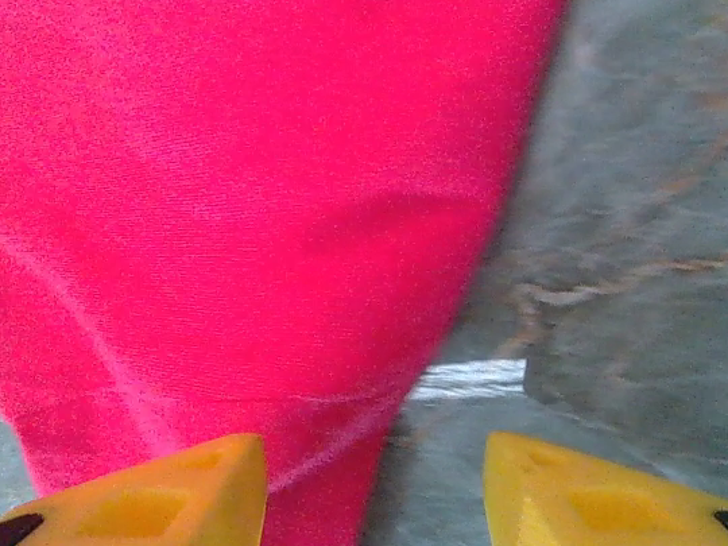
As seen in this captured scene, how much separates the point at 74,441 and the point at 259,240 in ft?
0.309

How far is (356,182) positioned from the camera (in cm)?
10.4

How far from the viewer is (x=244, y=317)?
0.411ft

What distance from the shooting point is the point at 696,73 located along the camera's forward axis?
7.5 cm

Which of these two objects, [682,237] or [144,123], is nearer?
[682,237]

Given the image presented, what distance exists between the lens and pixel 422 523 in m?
0.128

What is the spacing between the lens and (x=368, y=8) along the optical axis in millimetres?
91

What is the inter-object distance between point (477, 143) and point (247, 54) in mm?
50

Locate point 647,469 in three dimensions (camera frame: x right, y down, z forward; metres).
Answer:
(0.053, 0.037, 0.097)

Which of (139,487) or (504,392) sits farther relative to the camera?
(504,392)

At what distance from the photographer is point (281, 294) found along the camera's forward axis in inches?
4.71

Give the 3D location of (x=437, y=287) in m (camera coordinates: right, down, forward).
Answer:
(0.015, 0.003, 0.105)

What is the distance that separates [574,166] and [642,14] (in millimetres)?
24

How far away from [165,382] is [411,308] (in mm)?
71

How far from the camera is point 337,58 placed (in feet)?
0.317

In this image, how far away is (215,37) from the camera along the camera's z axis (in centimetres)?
10.7

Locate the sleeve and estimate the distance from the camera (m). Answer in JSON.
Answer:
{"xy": [274, 209], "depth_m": 0.115}

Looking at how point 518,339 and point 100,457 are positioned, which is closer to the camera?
point 518,339
